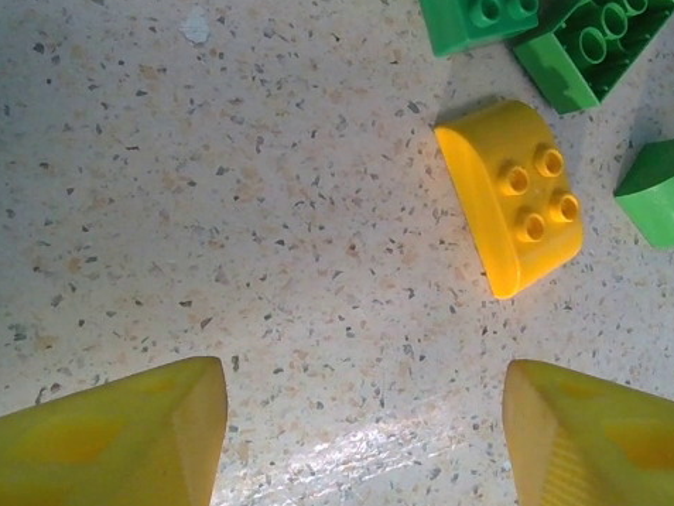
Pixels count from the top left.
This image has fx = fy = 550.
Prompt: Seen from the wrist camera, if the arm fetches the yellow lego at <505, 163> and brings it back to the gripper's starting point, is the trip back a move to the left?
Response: Yes

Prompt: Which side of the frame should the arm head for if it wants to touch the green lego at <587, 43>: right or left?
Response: Right

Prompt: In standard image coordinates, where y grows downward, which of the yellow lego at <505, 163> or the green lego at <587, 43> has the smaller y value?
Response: The green lego

